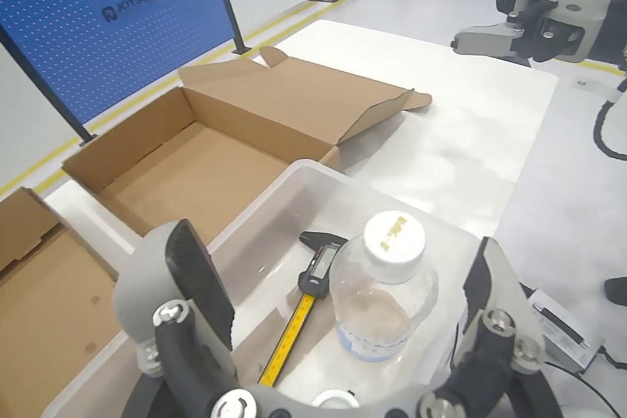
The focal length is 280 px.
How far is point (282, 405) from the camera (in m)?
0.06
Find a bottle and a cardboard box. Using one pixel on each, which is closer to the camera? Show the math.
Bottle: at (381, 276), depth ≈ 13.6 cm
Cardboard box: at (198, 153), depth ≈ 45.2 cm
Compare the depths: 13.6 < 45.2
Answer: bottle
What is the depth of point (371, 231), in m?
0.13
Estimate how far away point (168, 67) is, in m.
2.15
